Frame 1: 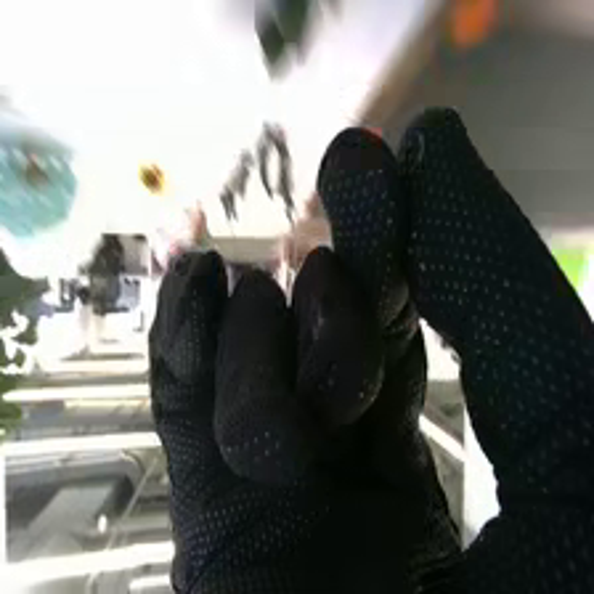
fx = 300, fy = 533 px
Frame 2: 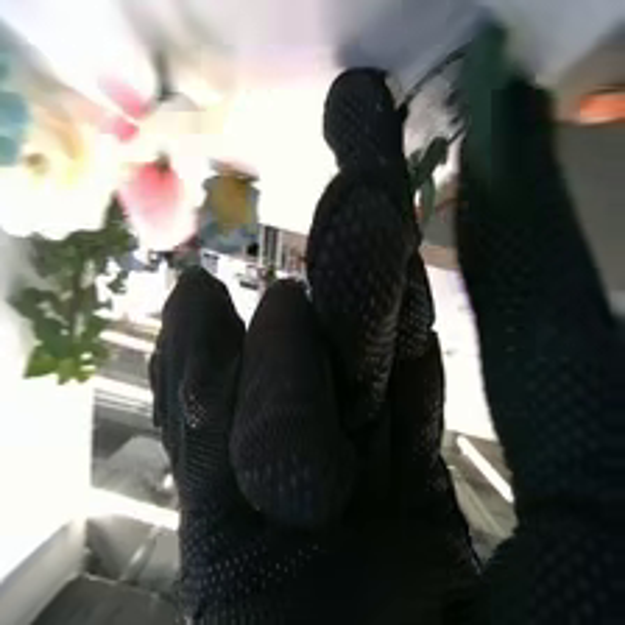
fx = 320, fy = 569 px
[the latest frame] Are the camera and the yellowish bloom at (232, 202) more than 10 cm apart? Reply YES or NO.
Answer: YES
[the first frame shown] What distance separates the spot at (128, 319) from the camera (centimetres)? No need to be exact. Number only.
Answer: 387
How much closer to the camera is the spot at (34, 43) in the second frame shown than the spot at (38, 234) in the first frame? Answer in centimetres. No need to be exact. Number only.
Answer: 8
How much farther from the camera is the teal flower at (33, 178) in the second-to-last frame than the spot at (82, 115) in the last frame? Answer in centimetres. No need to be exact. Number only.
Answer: 3
